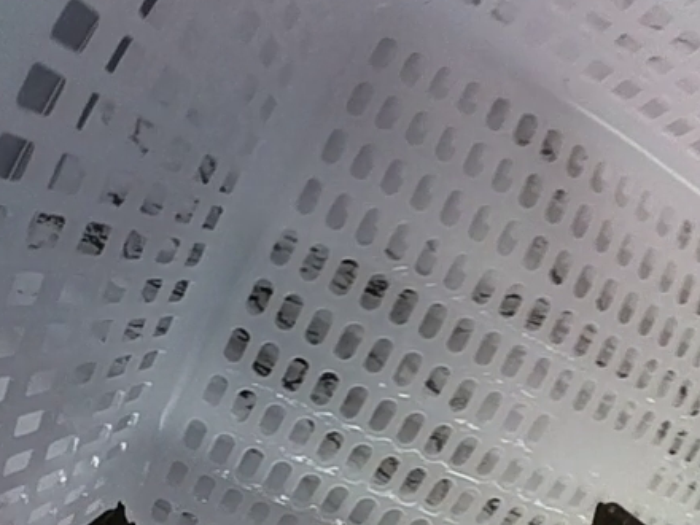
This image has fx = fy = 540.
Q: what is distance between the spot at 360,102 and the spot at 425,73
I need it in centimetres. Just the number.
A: 2.2
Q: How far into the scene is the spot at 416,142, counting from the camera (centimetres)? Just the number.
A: 15.6
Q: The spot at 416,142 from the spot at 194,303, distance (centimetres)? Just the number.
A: 8.0
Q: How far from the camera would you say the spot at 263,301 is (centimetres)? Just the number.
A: 15.9
